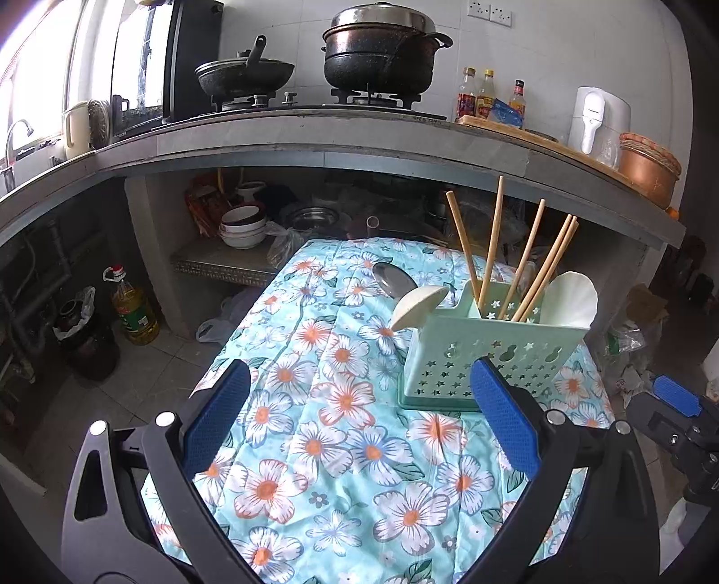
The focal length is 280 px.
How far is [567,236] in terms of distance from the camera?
224 millimetres

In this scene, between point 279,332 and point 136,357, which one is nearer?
point 279,332

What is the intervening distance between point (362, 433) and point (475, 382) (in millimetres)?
190

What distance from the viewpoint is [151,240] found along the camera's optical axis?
69.8 centimetres

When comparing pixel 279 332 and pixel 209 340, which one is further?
pixel 209 340

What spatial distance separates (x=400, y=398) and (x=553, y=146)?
49.5cm

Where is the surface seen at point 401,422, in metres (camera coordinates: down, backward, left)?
(0.148, -0.270, -0.043)

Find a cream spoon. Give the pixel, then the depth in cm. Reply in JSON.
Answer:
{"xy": [418, 306], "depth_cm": 20.0}

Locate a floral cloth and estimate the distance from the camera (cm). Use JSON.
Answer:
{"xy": [342, 431], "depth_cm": 25.5}

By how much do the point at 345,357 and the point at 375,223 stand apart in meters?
0.362

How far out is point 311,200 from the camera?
0.958 m

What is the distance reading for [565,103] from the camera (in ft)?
2.196

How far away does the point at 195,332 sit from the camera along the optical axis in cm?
95.9

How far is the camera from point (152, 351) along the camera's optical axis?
34.17 inches

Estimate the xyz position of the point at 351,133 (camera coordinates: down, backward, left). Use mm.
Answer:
(-264, -426, 17)

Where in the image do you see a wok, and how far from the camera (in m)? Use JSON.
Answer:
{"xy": [245, 77], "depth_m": 0.530}

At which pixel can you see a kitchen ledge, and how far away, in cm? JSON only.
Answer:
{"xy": [315, 135], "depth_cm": 43.5}

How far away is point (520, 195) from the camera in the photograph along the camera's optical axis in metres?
0.466

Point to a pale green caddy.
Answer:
[490, 355]

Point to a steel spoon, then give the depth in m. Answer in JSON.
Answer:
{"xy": [394, 280], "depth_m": 0.283}

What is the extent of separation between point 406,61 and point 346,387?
634 mm

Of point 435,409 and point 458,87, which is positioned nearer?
point 435,409

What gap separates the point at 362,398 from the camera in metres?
0.287
